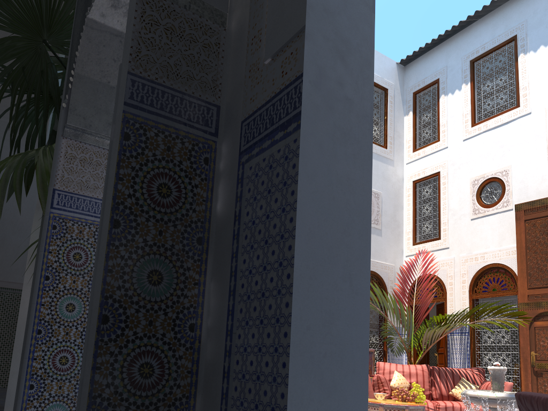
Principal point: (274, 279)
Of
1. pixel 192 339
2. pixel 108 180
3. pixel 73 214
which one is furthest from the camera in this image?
pixel 73 214

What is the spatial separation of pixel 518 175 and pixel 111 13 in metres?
4.90

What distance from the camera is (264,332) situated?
0.97 meters

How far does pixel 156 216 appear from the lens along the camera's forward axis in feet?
3.91

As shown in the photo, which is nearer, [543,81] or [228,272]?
[228,272]

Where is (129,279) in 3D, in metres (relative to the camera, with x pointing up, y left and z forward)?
(0.00, 0.35, 1.14)

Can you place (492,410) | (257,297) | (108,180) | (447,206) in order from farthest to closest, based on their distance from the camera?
(447,206) → (492,410) → (108,180) → (257,297)

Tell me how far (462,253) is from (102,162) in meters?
4.94

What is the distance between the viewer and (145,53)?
123 centimetres

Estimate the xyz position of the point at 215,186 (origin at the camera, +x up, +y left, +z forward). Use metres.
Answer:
(0.26, 0.16, 1.30)

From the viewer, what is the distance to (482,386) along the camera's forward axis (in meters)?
4.44

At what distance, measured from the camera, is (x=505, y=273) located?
5464 millimetres

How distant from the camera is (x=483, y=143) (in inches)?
234

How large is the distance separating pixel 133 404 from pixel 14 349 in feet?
10.8

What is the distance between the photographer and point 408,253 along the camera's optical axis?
6.70m

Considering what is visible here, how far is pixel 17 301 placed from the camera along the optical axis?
6.42m

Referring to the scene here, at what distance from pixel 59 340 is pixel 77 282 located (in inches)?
10.4

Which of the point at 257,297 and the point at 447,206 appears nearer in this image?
the point at 257,297

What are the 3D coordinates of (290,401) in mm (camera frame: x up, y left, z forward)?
(-163, -23, 627)

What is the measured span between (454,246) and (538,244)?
112cm

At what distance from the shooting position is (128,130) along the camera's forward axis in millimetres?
1179

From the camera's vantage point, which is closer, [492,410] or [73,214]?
[73,214]

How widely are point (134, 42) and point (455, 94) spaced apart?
623 cm
